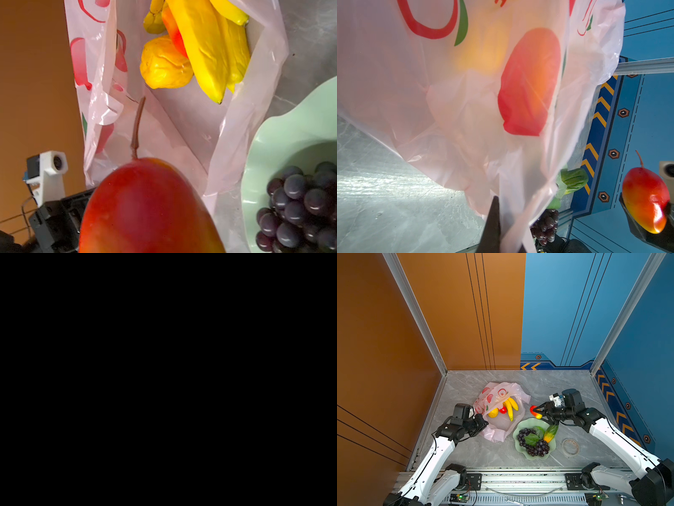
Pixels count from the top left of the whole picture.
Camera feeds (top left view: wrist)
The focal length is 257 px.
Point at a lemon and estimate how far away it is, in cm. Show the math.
Pixel: (165, 64)
Endpoints: (145, 45), (180, 87)
Size in the image = √((180 − 145)² + (87 − 45)²) = 55 px
Actual size ≈ 7.1 cm
Depth = focal length × actual size ÷ size in the image = 257 × 7.1 ÷ 55 = 33.2 cm
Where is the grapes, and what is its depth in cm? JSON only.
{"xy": [319, 208], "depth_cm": 18.1}
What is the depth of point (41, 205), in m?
0.330
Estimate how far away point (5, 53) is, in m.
0.652
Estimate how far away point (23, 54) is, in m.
0.671
